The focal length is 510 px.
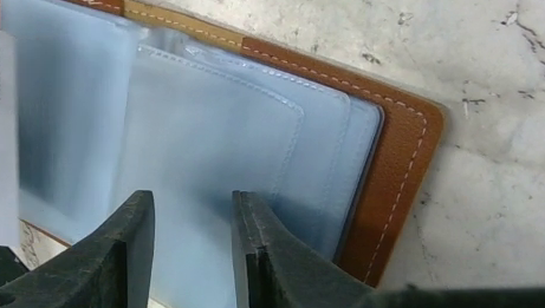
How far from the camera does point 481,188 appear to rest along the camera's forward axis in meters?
0.13

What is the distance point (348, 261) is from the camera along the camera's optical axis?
0.473 ft

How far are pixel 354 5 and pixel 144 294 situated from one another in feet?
0.29

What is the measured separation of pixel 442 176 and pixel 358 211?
2.3 centimetres

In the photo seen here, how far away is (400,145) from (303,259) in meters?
0.05

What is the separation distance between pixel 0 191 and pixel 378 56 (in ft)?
0.41

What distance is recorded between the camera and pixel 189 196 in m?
0.16

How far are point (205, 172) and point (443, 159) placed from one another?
0.223 feet

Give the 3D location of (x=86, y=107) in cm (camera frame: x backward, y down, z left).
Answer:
(-17.2, -1.6, 6.5)

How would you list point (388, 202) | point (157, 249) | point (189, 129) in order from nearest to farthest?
point (388, 202)
point (189, 129)
point (157, 249)

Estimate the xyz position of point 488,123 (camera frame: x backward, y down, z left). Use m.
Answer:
(-0.121, -0.007, -0.048)

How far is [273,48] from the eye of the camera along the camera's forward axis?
140 millimetres

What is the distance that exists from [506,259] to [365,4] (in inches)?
2.73

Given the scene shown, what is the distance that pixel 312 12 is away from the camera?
0.13 metres

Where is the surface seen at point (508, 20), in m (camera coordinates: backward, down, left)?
(-0.113, -0.028, -0.050)

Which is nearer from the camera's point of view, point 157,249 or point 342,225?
point 342,225

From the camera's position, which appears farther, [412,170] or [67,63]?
[67,63]

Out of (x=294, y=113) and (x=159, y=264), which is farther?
(x=159, y=264)

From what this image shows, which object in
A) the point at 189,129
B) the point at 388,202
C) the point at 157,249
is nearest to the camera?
the point at 388,202

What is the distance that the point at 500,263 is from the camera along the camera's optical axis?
129 millimetres

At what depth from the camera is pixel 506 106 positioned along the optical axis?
118 millimetres

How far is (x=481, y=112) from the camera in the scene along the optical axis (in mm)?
121

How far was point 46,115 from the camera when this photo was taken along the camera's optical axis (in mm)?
182
